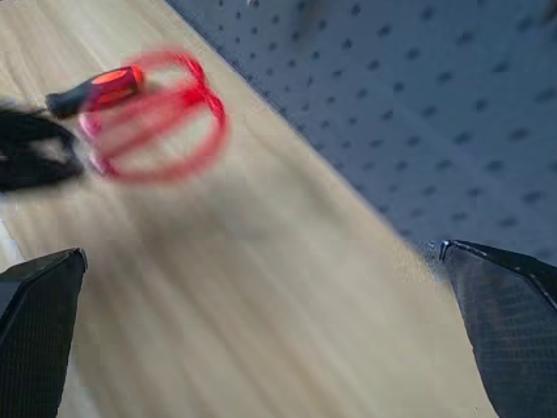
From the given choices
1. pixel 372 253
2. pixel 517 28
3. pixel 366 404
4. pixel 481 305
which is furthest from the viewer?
pixel 372 253

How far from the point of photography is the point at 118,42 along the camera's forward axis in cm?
47.7

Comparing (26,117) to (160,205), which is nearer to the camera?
(26,117)

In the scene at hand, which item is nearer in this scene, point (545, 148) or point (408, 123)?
point (545, 148)

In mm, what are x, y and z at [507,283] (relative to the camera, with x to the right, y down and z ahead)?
(37, 12, 87)

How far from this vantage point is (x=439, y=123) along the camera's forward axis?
30.4 cm

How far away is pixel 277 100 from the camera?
0.431 meters

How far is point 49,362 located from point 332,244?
0.302 meters

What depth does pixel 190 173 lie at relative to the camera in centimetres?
39.4

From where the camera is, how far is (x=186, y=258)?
0.352 m

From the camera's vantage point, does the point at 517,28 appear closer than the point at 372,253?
Yes

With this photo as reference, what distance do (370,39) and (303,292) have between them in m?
0.164

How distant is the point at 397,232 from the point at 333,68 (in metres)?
0.125

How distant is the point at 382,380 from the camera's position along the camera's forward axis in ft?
1.054

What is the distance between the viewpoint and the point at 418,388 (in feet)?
1.053

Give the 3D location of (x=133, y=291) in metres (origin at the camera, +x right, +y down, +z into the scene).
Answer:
(-0.096, 0.055, 0.334)

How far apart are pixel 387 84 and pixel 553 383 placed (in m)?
0.266

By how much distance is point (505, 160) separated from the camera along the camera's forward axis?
0.925ft

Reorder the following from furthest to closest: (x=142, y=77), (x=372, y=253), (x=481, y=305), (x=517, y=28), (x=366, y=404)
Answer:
1. (x=142, y=77)
2. (x=372, y=253)
3. (x=366, y=404)
4. (x=517, y=28)
5. (x=481, y=305)

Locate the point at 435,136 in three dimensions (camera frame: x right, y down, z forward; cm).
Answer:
(9.0, -4.2, 31.2)

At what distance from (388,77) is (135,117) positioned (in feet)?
0.680

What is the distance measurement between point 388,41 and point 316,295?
0.163m

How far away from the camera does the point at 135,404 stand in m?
0.294
